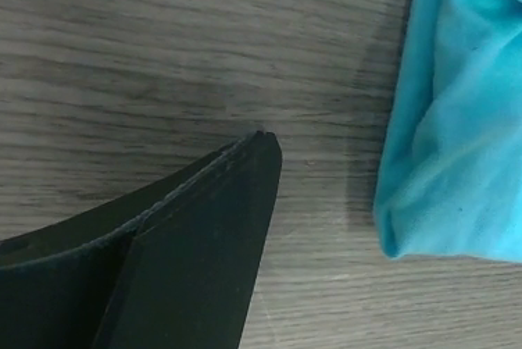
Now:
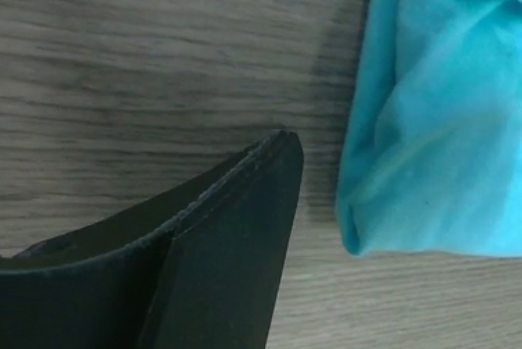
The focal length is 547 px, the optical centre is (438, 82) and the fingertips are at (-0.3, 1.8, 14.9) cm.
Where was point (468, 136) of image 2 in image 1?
[500, 147]
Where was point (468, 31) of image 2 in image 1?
[501, 49]
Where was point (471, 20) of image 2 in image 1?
[504, 39]
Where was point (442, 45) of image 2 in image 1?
[477, 62]
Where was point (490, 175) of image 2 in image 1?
[520, 185]
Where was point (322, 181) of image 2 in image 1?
[363, 187]
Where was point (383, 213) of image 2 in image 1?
[419, 219]
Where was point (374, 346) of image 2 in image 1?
[405, 346]
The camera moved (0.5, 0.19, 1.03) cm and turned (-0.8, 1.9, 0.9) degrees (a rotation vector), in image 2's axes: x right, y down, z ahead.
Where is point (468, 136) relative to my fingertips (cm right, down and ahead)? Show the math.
In image 1: (500, 147)
Lens distortion: small
With the camera's turn undone = (500, 147) rotated by (0.8, -1.9, -0.9) degrees = (483, 138)
Parallax in x = 483 - 468 = 15 px
Pixels from centre = 483 - 438 = 45 px
Depth = (focal length · move right - pixels from centre · move ahead) / parallax = (547 · 0.5 - 45 · 1.03) / 15 = (273.5 - 46.35) / 15 = 227.15 / 15 = 15.1 cm
Right of the camera = (x - centre x) · depth / focal length = (468 - 438) · 15.1 / 547 = 0.8 cm
Down from the camera = (y - centre y) · depth / focal length = (136 - 82) · 15.1 / 547 = 1.5 cm
From the fingertips = (right, down, depth) - fingertips = (0.8, 1.5, 15.1) - (-0.3, 1.8, 14.9) = (1.1, -0.3, 0.2) cm
Would closing now pinch that exact spot? yes
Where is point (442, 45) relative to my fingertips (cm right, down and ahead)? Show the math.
In image 1: (477, 62)
Lens distortion: small
With the camera's turn undone = (477, 62) rotated by (0.8, -1.9, -0.9) degrees = (458, 54)
Parallax in x = 458 - 442 = 16 px
Pixels from centre = 458 - 438 = 20 px
Depth = (focal length · move right - pixels from centre · move ahead) / parallax = (547 · 0.5 - 20 · 1.03) / 16 = (273.5 - 20.6) / 16 = 252.9 / 16 = 15.8 cm
Right of the camera = (x - centre x) · depth / focal length = (442 - 438) · 15.8 / 547 = 0.1 cm
Down from the camera = (y - centre y) · depth / focal length = (45 - 82) · 15.8 / 547 = -1.1 cm
From the fingertips = (right, down, depth) - fingertips = (0.1, -1.1, 15.8) - (-0.3, 1.8, 14.9) = (0.4, -2.9, 0.9) cm
Would closing now pinch that exact spot? no
